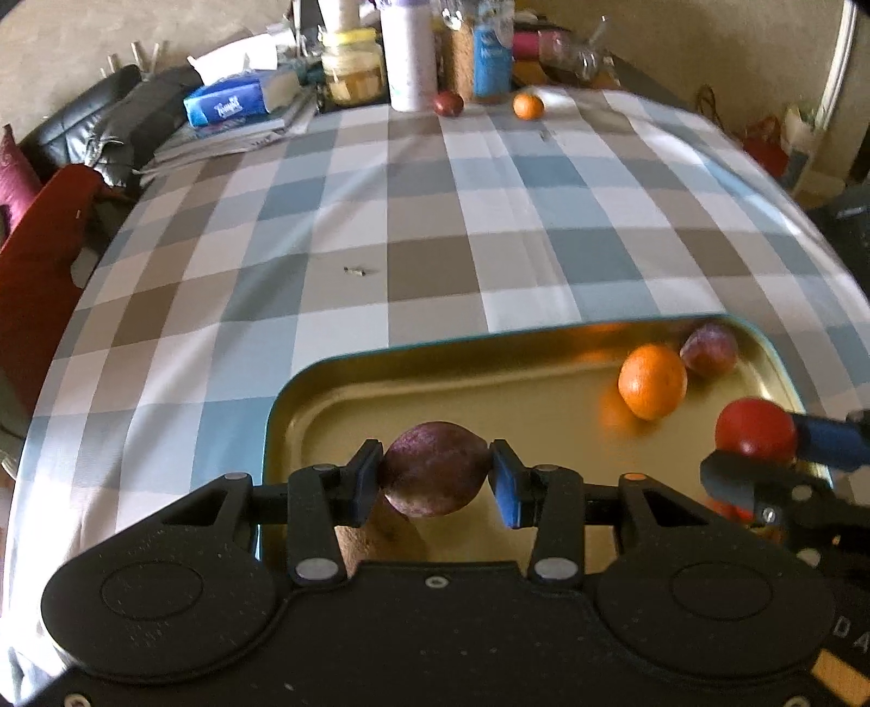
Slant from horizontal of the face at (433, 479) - 29 degrees
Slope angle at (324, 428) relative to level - 6 degrees
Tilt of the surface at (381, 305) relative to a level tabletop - 0 degrees
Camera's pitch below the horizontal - 56 degrees
